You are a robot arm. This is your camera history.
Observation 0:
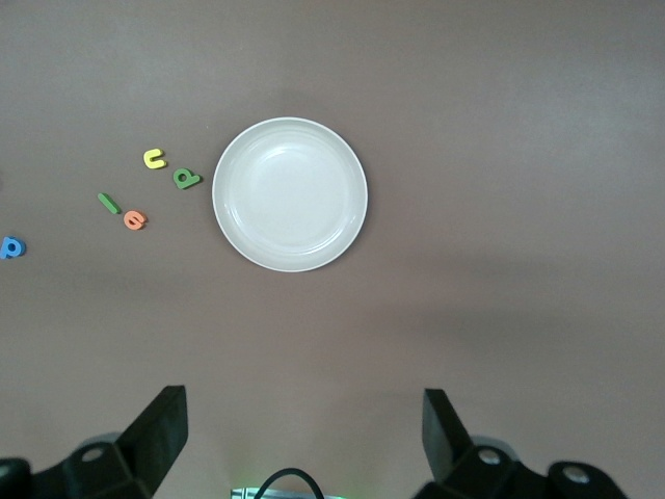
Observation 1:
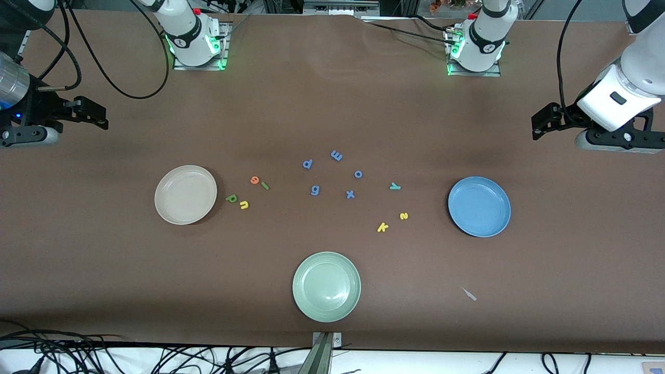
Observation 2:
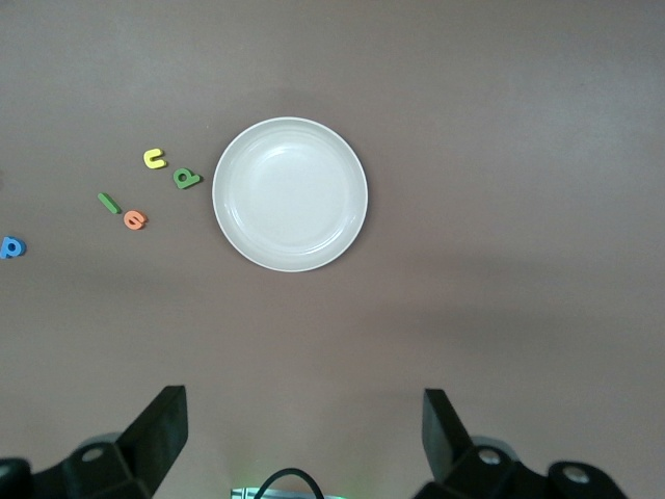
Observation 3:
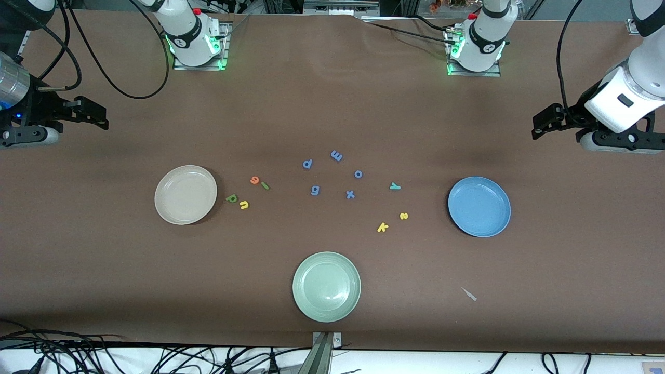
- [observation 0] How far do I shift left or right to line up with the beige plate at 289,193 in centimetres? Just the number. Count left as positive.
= 4.6
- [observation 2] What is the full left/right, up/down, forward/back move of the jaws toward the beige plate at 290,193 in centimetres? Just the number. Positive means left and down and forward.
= (4.5, -9.2, 38.3)
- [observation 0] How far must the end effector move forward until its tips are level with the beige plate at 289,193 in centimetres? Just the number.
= 38.4
